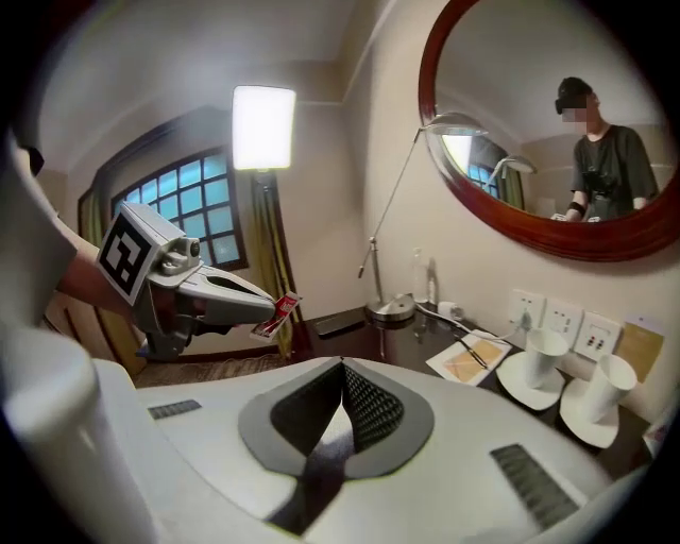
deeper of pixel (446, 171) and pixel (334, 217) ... pixel (334, 217)
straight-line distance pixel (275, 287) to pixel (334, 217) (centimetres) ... 70
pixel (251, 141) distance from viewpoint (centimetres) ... 57
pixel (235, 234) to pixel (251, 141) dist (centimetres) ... 86
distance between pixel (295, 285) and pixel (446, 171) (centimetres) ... 110
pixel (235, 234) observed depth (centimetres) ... 122
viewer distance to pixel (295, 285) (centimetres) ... 117
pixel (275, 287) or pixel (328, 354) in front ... pixel (328, 354)
